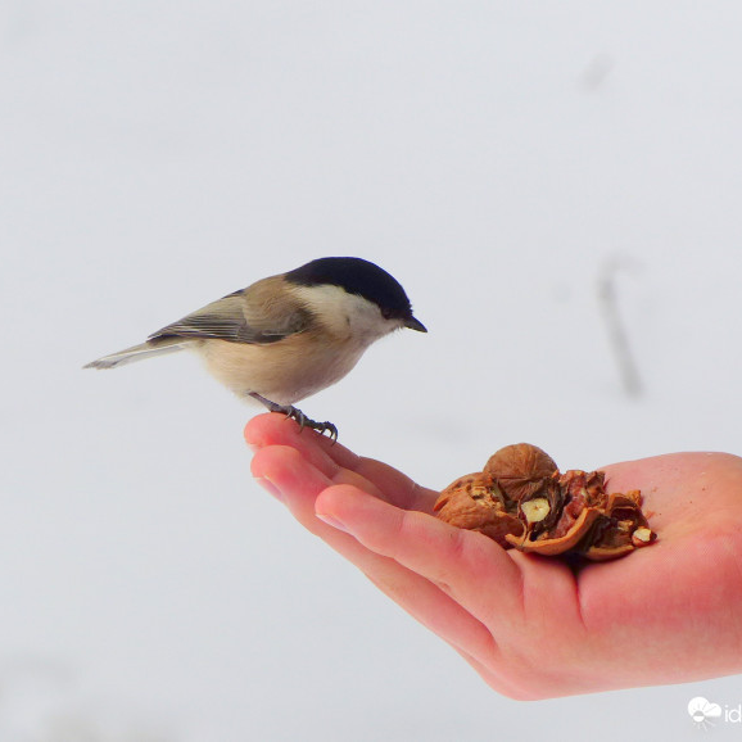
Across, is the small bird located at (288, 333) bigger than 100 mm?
no
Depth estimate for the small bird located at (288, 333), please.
It's 491 mm away.
